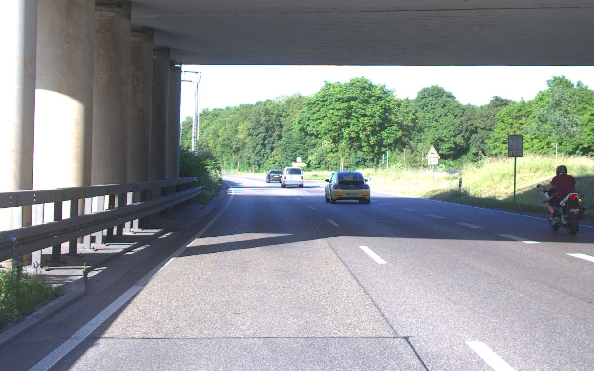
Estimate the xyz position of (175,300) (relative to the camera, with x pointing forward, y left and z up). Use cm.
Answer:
(1269, 144, -142)

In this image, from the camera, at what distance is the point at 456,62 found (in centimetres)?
3630

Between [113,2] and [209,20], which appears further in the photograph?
[209,20]

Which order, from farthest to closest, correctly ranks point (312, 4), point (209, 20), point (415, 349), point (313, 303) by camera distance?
point (209, 20) → point (312, 4) → point (313, 303) → point (415, 349)

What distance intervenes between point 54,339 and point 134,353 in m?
1.08

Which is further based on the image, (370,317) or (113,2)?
(113,2)

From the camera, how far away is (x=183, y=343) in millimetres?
9571

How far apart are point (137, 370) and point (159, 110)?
2300 cm

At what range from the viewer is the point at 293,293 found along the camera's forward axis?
13473 millimetres

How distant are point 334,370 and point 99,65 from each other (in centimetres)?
1321

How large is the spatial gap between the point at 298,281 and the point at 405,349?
5780mm

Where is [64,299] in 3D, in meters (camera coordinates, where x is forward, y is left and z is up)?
(12.18, 2.65, -1.34)

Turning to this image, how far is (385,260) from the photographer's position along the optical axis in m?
18.4

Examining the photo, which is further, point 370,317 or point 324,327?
point 370,317

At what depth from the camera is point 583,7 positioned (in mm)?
23419

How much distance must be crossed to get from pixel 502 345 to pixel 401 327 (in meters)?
1.44

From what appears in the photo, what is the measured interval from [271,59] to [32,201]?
84.5 feet

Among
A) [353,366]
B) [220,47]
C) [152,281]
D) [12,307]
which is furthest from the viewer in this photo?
[220,47]

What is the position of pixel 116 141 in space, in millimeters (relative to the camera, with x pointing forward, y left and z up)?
(25147, 4240, 957)

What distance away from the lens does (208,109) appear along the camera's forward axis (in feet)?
242

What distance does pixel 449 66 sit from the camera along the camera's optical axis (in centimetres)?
3778

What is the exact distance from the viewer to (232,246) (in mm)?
21761

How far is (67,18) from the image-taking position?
780 inches
